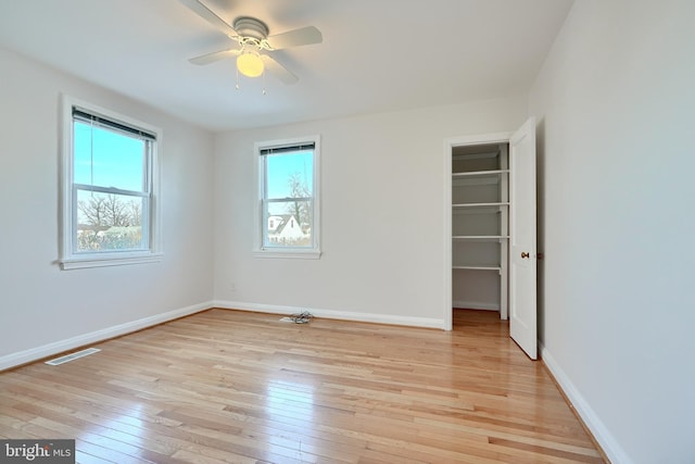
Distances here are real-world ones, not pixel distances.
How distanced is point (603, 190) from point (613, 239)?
281 millimetres

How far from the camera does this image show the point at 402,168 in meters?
3.77

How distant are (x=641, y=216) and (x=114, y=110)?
4449 millimetres

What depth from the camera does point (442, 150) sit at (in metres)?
3.62

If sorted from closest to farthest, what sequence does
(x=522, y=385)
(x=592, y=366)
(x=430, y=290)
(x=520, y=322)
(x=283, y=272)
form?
(x=592, y=366), (x=522, y=385), (x=520, y=322), (x=430, y=290), (x=283, y=272)

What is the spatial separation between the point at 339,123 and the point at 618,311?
3448 mm

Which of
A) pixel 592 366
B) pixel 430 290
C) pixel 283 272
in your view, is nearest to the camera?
pixel 592 366

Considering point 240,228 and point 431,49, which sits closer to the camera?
point 431,49

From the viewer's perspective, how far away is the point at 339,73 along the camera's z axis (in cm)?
289

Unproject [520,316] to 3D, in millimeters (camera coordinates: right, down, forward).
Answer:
(1705, 834, 3029)

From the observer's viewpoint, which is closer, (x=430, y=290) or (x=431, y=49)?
(x=431, y=49)

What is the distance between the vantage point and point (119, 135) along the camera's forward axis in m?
3.46

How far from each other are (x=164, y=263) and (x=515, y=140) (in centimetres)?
434

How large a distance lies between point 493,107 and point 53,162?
14.6 ft

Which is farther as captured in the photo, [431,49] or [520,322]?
[520,322]

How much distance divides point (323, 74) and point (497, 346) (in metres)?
3.15

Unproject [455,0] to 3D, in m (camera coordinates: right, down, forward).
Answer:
(0.69, -1.48, 1.96)

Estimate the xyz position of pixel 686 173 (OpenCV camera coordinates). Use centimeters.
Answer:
(115, -20, 105)

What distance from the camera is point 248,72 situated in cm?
221

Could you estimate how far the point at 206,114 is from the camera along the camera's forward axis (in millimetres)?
3955

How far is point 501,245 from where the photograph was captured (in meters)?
4.14

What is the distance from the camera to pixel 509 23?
2188mm

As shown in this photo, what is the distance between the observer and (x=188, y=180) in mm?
4297
